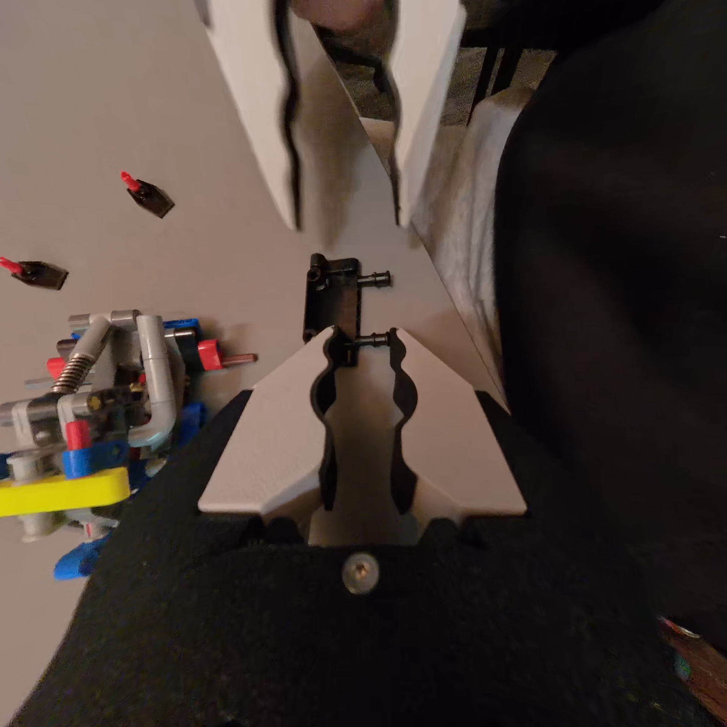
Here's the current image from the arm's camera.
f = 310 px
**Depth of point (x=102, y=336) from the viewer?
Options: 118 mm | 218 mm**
118 mm

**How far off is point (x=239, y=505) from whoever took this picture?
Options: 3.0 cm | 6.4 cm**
6.4 cm

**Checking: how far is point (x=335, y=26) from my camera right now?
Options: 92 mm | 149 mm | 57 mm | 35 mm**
149 mm

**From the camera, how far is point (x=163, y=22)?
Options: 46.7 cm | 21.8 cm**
21.8 cm

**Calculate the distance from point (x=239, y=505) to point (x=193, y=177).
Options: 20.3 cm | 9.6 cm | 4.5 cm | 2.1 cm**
20.3 cm

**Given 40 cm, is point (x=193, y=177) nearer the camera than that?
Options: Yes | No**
Yes

